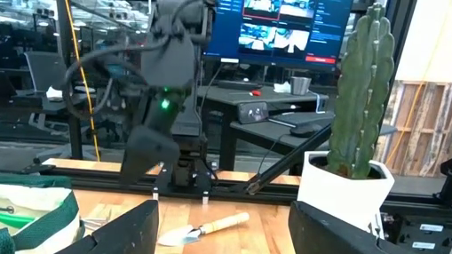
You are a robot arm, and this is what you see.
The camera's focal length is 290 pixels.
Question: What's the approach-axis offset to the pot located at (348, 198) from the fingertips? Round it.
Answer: 30 centimetres

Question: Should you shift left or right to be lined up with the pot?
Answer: Right

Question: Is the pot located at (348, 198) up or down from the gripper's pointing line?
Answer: Down

